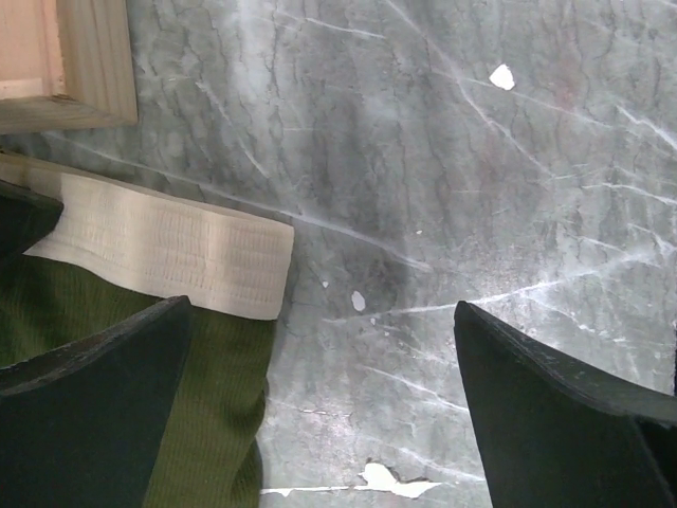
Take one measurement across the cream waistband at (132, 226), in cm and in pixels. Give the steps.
Physical size ≈ 4.2 cm
Edge pixels: (117, 285), (143, 188)
Size in the image = sqrt((143 - 117)^2 + (285 - 188)^2) = 100 px
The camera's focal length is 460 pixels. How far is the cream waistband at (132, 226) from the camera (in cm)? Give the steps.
Distance = focal length * physical size / size in the image = 460 * 4.2 / 100 = 19.3 cm
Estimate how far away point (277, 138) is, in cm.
18.5
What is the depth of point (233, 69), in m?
0.182
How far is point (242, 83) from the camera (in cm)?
18.2
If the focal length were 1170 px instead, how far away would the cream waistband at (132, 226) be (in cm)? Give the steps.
Distance = focal length * physical size / size in the image = 1170 * 4.2 / 100 = 49.1 cm
